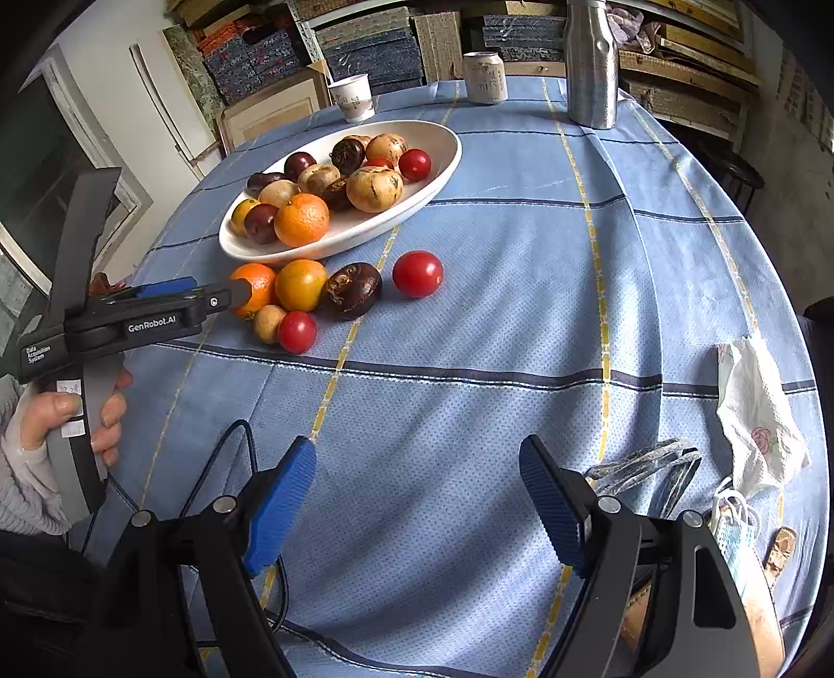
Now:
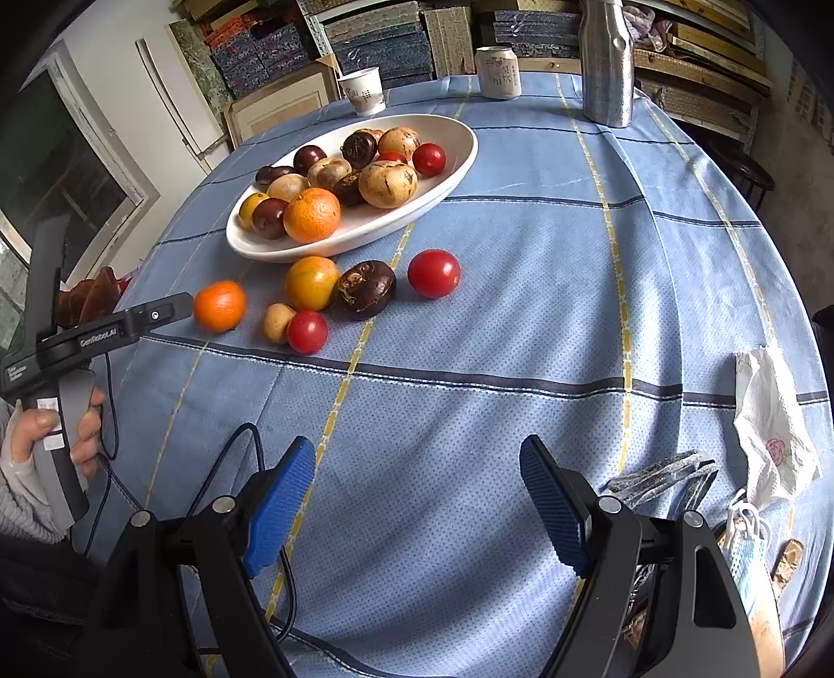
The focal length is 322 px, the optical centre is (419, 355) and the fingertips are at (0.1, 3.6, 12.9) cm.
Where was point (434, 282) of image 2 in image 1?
[418, 282]
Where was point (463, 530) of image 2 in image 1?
[448, 519]
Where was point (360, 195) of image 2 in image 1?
[348, 200]
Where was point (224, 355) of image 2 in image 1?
[217, 357]
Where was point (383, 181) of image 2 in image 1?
[369, 186]
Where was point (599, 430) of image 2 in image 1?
[579, 420]
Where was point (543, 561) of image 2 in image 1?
[526, 548]
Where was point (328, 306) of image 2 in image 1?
[317, 307]
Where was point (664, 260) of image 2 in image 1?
[644, 256]
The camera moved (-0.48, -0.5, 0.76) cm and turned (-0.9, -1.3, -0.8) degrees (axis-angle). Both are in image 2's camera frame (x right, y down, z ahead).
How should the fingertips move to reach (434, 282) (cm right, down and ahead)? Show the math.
Match in image 1: (418, 282)
Lens distortion: small
Corrected for the turn = (418, 282) rotated by (0.9, 1.3, 0.8) degrees = (426, 277)
Shift in x = 426 − 434 = -8 px, too small to triangulate
Depth ≈ 18.4 cm
Right of the camera = (x − centre x) × depth / focal length = (434 − 419) × 18.4 / 322 = 0.9 cm
Down from the camera = (y − centre y) × depth / focal length = (282 − 355) × 18.4 / 322 = -4.2 cm
Offset = (right, down, depth) − fingertips = (0.9, -4.2, 18.4) − (0.1, 3.6, 12.9) = (0.8, -7.8, 5.5) cm
Would the fingertips close on that exact spot? no
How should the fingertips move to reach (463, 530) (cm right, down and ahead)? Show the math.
Match in image 1: (448, 519)
Lens distortion: too large to triangulate
Depth ≈ 13.2 cm
Right of the camera ≈ 2.1 cm
Down from the camera ≈ 8.0 cm
Offset = (right, down, depth) − fingertips = (2.1, 8.0, 13.2) − (0.1, 3.6, 12.9) = (2.0, 4.4, 0.3) cm
Would the fingertips close on that exact spot? no
